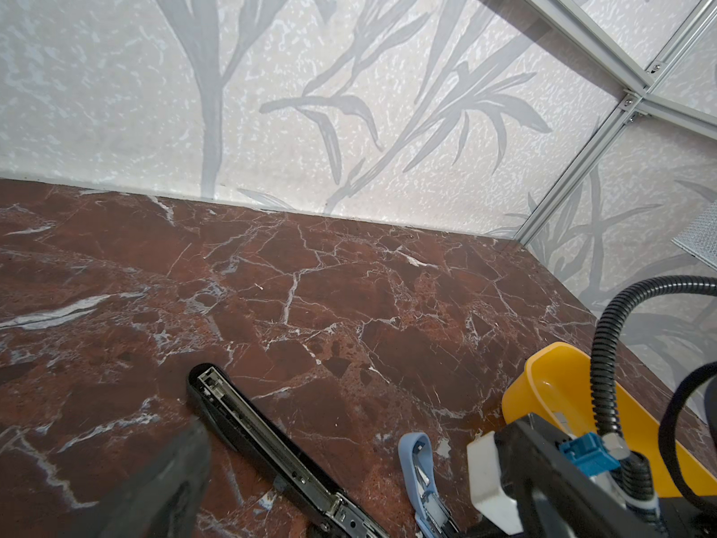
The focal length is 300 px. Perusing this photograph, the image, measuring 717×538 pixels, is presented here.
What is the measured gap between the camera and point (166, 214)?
384 mm

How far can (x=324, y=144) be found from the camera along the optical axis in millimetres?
490

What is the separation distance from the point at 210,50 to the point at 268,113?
92 mm

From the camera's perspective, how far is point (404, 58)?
454 mm

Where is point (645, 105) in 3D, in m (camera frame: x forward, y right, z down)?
(0.642, 0.608, -0.325)

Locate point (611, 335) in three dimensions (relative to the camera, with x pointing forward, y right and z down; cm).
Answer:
(15.6, 13.0, 3.2)

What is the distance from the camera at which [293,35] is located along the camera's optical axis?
1.256 ft

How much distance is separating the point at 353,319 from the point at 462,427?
16.4 centimetres

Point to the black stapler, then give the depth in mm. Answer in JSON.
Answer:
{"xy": [263, 433], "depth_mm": 226}

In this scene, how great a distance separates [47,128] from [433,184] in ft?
1.951

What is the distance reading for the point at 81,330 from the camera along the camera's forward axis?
25.2 cm

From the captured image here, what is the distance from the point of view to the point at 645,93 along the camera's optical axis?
63.7 centimetres

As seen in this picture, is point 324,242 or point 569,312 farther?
point 569,312

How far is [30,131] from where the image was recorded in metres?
0.345

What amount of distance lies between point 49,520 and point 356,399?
220 mm

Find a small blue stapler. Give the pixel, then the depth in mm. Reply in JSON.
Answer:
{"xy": [417, 461], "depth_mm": 270}

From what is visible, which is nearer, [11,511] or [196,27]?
[11,511]

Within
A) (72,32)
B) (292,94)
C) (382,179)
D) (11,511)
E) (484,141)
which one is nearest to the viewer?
(11,511)

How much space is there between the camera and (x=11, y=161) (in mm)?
353
